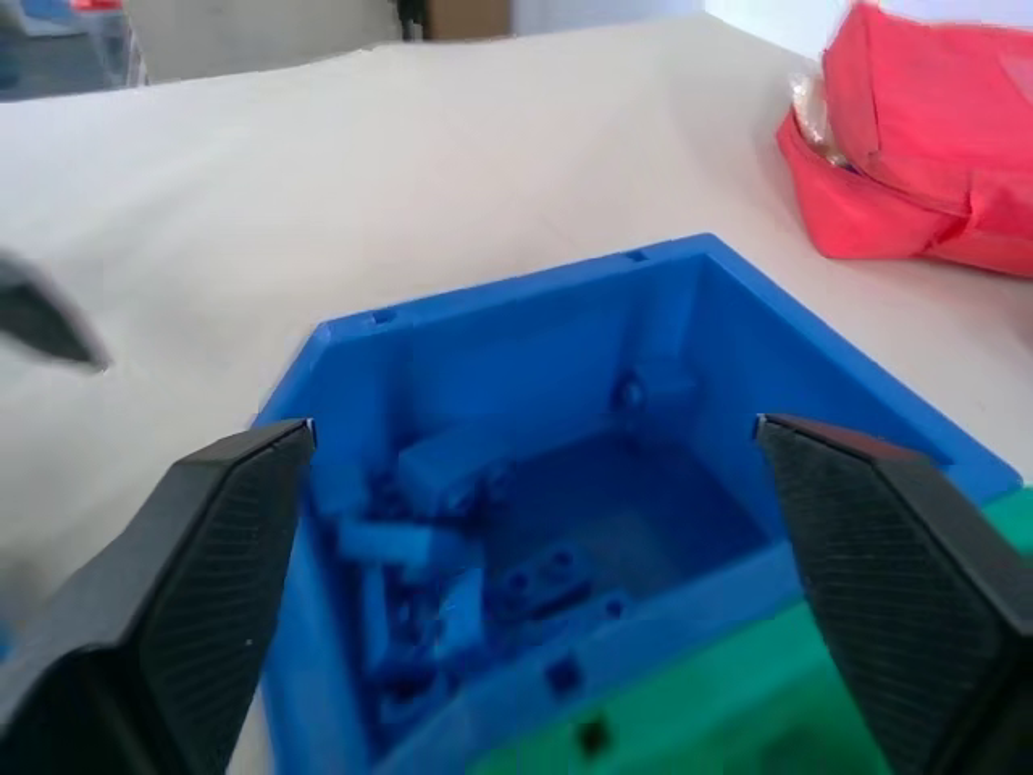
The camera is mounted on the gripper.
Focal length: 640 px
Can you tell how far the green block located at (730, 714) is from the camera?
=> 12.1 cm
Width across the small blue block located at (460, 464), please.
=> 3.5 cm
